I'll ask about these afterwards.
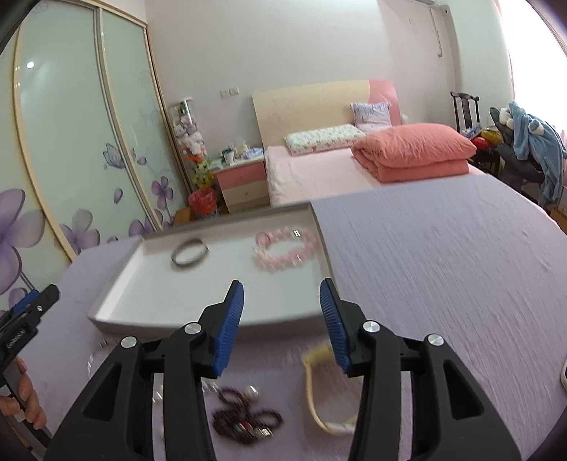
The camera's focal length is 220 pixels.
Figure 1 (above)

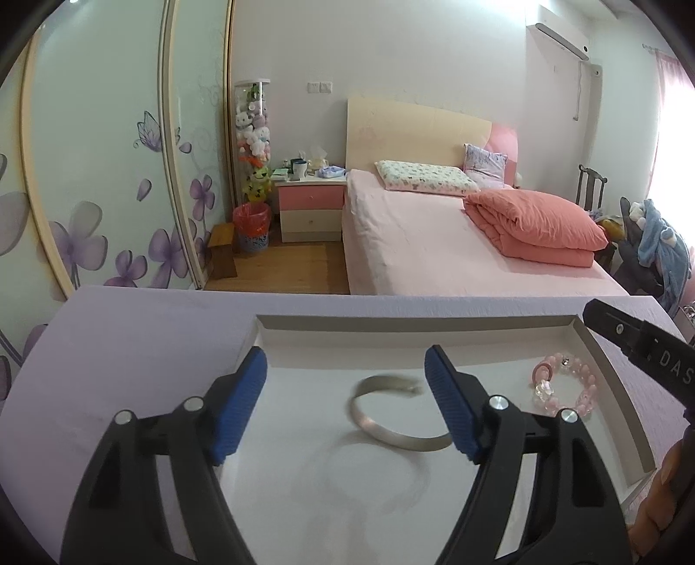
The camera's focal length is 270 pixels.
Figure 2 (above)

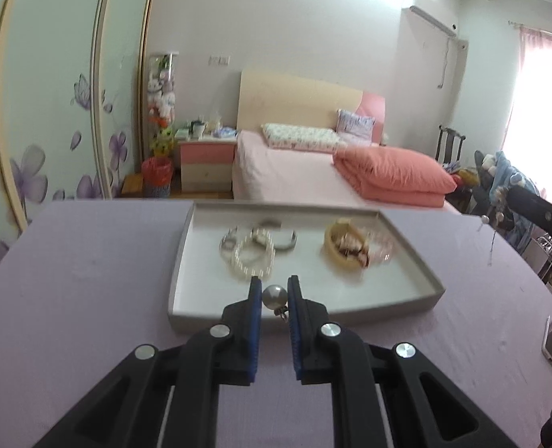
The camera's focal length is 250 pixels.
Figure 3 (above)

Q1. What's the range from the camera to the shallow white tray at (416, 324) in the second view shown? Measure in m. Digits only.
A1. 0.21

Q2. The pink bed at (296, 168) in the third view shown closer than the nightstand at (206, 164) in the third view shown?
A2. yes

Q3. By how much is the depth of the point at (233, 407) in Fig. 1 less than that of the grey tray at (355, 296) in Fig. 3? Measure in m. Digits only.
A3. 0.15

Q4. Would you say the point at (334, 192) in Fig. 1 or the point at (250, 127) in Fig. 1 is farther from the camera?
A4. point at (250, 127) in Fig. 1

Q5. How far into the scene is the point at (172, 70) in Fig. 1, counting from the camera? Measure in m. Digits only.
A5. 1.59

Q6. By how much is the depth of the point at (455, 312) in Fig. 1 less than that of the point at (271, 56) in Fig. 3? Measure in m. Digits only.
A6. 1.65

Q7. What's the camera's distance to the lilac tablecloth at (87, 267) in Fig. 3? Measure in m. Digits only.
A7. 0.25

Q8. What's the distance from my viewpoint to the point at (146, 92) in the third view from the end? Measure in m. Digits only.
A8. 1.46

